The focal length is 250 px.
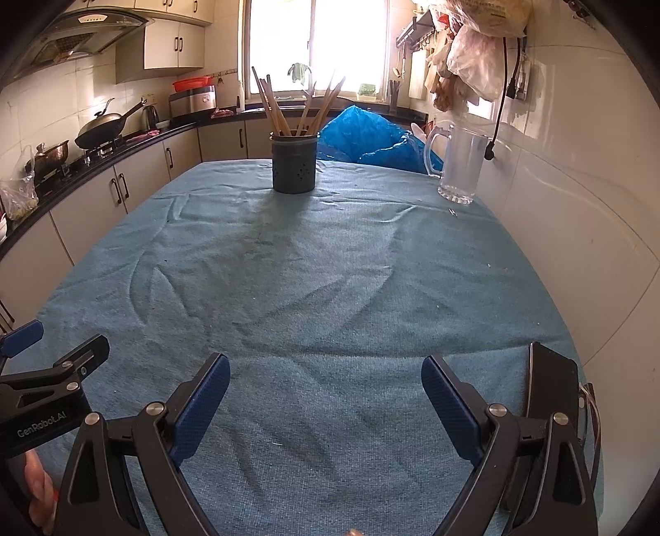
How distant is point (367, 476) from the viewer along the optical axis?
12.0 centimetres

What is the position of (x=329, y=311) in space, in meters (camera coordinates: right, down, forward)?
(0.003, 0.022, 0.220)

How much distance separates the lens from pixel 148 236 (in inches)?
11.89

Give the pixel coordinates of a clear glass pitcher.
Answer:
[458, 167]

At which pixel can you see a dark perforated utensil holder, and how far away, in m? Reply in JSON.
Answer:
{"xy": [294, 161], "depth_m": 0.363}

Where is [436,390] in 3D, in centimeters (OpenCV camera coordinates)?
(4.7, 4.5, 9.4)

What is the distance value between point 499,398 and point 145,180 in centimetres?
146.8

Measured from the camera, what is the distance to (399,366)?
7.10 inches

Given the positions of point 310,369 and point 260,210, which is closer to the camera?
point 310,369

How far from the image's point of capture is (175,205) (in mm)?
370

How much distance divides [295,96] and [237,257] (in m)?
2.01

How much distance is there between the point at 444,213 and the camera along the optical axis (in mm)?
385

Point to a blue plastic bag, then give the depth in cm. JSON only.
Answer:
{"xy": [371, 140], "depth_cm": 74.0}

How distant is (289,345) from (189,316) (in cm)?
9.9

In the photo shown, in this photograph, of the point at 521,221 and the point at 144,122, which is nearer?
the point at 521,221

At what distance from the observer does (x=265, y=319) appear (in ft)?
0.69

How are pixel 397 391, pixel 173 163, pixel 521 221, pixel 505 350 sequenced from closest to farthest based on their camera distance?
pixel 397 391
pixel 505 350
pixel 521 221
pixel 173 163

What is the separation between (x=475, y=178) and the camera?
40.0 cm

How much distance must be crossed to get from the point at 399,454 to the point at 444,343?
0.10 meters

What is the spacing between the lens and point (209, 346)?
185 millimetres
